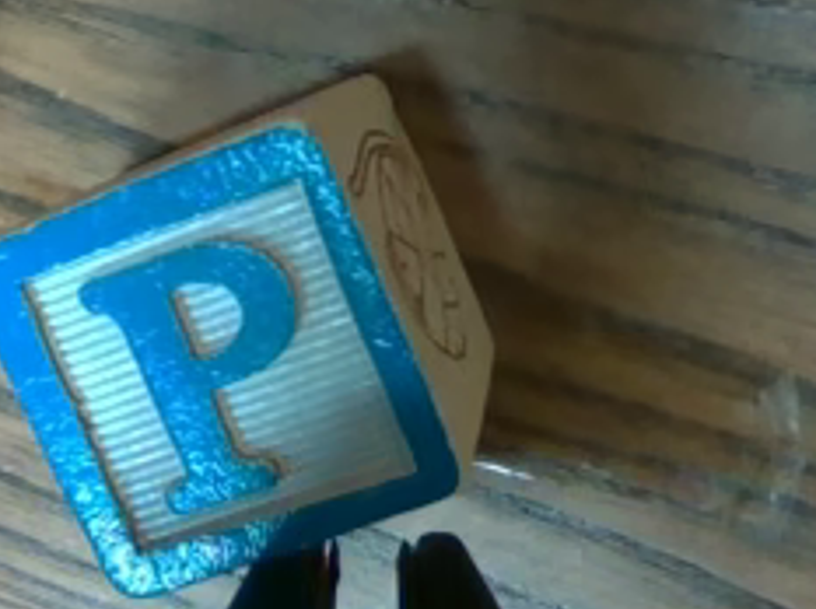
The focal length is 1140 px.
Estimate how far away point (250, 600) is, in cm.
7.8
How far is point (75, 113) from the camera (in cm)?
11.2
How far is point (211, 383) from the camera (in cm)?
8.2
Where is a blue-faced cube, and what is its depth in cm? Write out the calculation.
Position in the image: (229, 316)
Edge pixels: (164, 161), (328, 536)
Apparent span = √((328 − 164)² + (536 − 161)²) = 409 px
Physical span ≈ 3.0 cm
Depth = focal length × physical span / apparent span = 1140 × 3.0 / 409 = 8.4 cm
